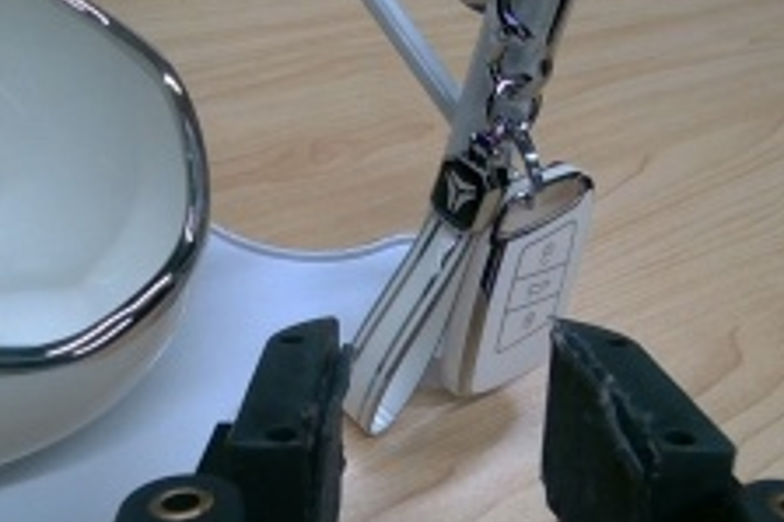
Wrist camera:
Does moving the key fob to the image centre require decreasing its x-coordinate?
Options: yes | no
yes
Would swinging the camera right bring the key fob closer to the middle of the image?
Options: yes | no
yes
